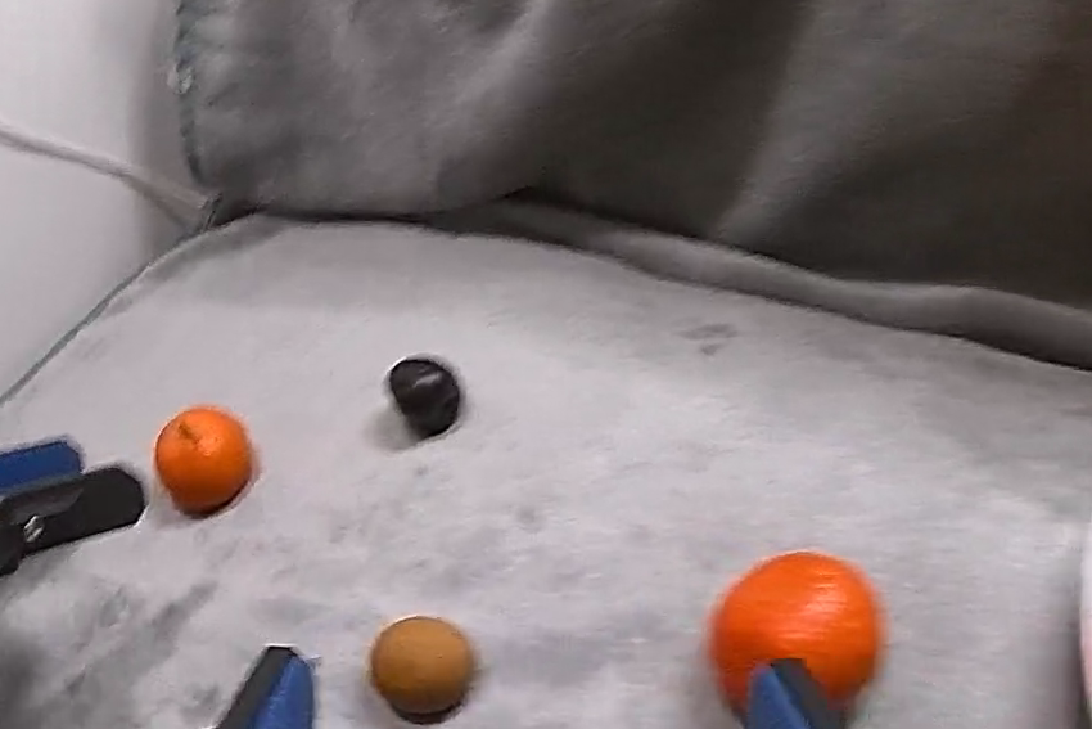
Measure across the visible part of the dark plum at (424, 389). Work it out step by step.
Actual size ≈ 2.8 cm
Endpoints: (405, 359), (449, 429)
Size in the image = √((449 − 405)² + (429 − 359)²) = 83 px
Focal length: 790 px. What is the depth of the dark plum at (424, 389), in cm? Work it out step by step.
Depth = focal length × actual size / size in the image = 790 × 2.8 / 83 = 26.7 cm
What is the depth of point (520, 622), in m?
0.209
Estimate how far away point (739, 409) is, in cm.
24.7
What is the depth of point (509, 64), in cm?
27.6
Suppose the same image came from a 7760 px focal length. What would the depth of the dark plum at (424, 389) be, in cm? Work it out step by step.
Depth = focal length × actual size / size in the image = 7760 × 2.8 / 83 = 261.8 cm
